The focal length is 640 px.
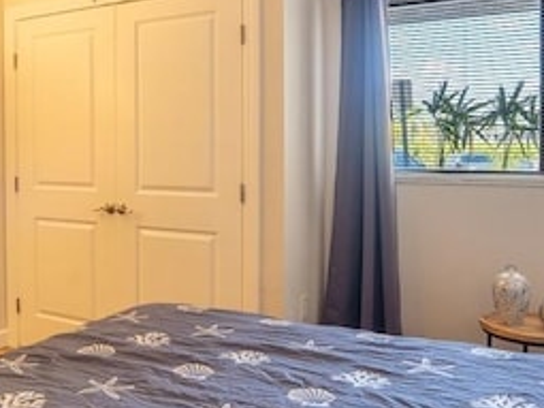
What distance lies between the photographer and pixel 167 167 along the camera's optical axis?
3.36m

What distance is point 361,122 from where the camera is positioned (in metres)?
3.35

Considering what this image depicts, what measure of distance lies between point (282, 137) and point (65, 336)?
1633 millimetres

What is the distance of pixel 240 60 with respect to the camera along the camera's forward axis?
315 centimetres

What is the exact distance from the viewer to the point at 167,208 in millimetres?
3381

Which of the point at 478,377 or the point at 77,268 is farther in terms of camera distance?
the point at 77,268

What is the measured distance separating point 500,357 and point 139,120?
2.14 meters

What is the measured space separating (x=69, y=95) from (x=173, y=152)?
787mm

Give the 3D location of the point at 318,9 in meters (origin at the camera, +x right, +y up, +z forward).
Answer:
(0.23, 1.05, 3.50)

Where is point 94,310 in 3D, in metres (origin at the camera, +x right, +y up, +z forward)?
(-1.04, -0.62, 3.62)

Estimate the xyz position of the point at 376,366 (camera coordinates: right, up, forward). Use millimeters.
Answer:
(250, -415, 1783)

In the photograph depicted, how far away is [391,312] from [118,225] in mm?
1482

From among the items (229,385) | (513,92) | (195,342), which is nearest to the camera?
(229,385)

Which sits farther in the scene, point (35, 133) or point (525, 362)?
point (35, 133)

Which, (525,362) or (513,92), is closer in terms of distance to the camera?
(525,362)

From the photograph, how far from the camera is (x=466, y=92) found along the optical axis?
3.42 metres

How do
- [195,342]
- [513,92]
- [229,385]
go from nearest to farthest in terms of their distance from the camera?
[229,385] < [195,342] < [513,92]

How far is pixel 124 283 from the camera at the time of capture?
3.53 m

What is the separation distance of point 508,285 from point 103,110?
215cm

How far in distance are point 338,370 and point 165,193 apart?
1.86 meters

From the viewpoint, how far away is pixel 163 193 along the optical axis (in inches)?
133

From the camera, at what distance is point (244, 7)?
3.12 m

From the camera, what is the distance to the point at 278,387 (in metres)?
1.59
